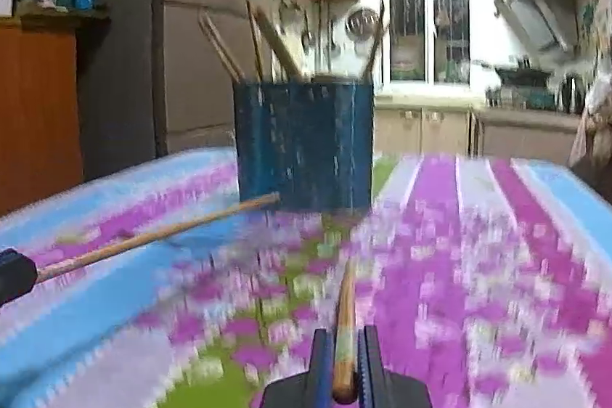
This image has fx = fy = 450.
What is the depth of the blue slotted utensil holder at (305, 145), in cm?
47.6
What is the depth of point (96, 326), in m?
0.24
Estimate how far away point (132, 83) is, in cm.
103.0
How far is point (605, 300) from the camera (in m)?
0.27
